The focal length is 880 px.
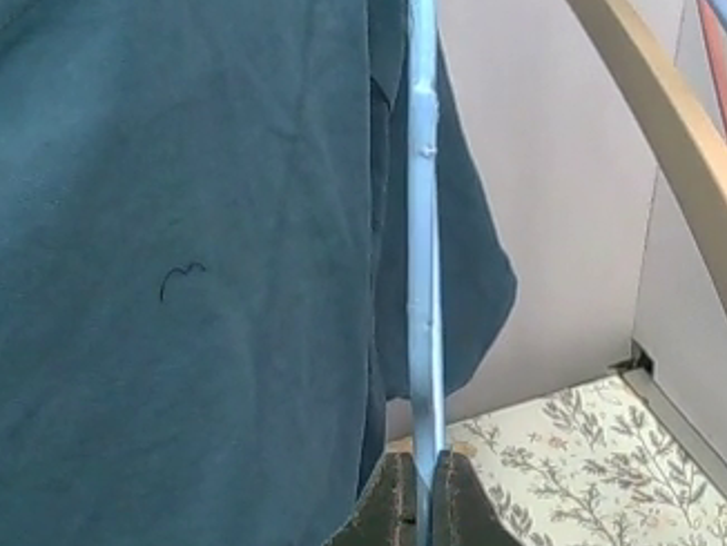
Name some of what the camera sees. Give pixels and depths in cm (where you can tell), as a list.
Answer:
- light blue wire hanger (420,219)
- teal t-shirt (61,264): 21.8 cm

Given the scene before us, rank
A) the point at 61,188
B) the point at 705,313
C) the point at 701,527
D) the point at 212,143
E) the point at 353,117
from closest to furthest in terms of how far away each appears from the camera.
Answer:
the point at 61,188 → the point at 212,143 → the point at 353,117 → the point at 701,527 → the point at 705,313

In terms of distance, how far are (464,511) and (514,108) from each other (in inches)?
20.02

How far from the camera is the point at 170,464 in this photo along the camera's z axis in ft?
0.851

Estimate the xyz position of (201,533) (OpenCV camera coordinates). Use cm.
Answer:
(-5.0, 8.2, 27.2)

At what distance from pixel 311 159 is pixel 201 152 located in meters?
0.051

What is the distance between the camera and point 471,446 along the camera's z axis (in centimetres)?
64.5

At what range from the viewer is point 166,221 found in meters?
0.247

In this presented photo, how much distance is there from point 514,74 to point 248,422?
36.9 cm

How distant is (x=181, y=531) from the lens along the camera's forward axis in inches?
10.46

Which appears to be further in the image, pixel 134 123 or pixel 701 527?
pixel 701 527

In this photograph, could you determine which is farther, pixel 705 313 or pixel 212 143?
pixel 705 313

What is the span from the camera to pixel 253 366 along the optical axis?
0.286 m

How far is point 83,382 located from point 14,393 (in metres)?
0.021

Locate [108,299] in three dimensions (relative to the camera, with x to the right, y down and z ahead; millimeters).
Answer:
(-65, 7, 232)

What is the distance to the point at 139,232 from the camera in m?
0.239

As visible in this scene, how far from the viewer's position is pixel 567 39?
58.1cm

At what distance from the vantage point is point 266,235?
286mm
